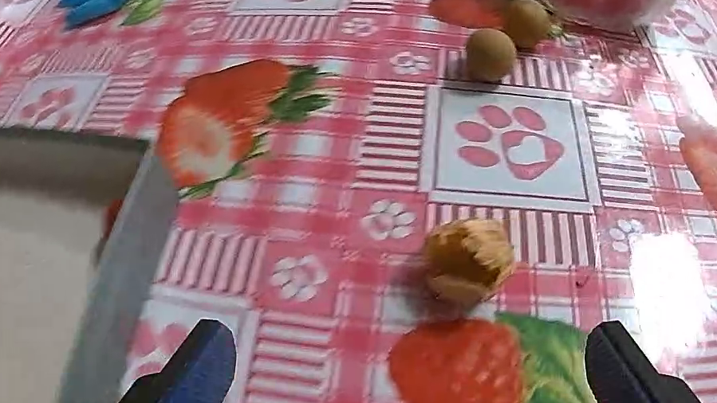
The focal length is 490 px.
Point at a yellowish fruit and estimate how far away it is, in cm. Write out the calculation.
Pixel: (525, 18)
Opposite edges: (510, 2), (542, 41)
Size in pixels = √((542 − 510)² + (41 − 2)²) = 50 px
Real size ≈ 2.6 cm
Depth = focal length × real size / size in pixels = 490 × 2.6 / 50 = 25.5 cm
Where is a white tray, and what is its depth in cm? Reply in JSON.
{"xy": [3, 327], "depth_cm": 14.5}
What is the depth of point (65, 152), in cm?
17.1
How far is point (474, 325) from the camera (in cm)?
16.3
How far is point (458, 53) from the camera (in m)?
0.249
